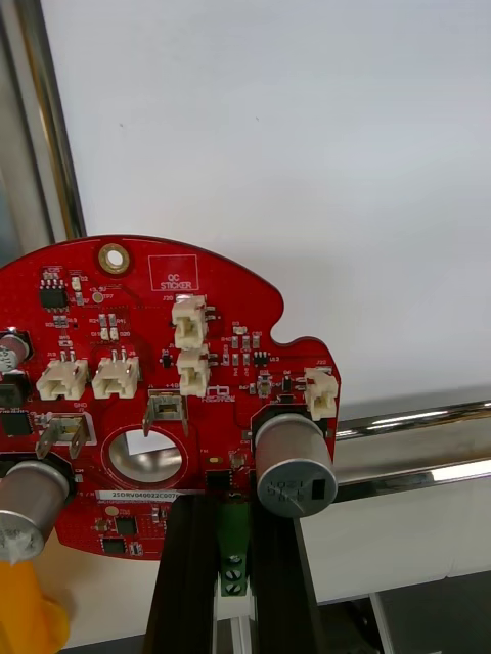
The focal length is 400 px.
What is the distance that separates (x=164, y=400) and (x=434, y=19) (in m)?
0.171

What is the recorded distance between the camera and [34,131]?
138 millimetres

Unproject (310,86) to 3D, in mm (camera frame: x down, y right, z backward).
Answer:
(-88, 29, -152)

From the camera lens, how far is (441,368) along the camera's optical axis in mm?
207

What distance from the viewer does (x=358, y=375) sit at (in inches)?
7.88

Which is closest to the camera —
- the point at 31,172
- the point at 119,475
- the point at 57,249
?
the point at 57,249

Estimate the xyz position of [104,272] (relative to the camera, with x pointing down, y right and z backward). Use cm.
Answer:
(-0.9, -2.7, -8.4)

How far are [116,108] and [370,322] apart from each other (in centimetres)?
14.1

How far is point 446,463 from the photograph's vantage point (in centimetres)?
19.5

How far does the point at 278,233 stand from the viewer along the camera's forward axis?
0.557 feet

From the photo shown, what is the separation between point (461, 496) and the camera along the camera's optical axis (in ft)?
0.804

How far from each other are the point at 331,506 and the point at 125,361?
0.190 m

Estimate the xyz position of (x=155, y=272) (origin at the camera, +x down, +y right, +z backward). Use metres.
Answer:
(-0.009, -0.017, -0.084)

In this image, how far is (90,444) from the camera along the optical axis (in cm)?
9.9

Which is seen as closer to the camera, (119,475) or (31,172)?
(119,475)

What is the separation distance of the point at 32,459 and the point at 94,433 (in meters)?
0.018

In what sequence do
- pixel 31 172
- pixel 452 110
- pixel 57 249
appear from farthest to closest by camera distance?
1. pixel 452 110
2. pixel 31 172
3. pixel 57 249

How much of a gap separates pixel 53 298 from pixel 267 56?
4.79 inches

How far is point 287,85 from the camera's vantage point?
0.151m

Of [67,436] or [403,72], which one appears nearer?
[67,436]

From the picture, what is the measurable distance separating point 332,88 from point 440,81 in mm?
45

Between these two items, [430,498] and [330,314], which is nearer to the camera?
[330,314]

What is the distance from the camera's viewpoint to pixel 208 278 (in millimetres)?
85
